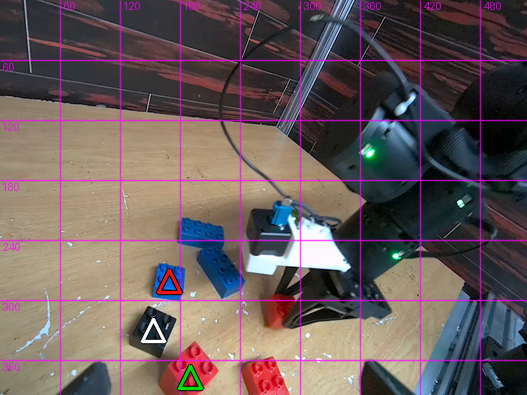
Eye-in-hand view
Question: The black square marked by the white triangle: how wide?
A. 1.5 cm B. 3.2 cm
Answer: B

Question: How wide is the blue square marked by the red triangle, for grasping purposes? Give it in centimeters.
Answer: 3.2 cm

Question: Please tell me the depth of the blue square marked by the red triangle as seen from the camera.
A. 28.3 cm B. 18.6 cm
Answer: A

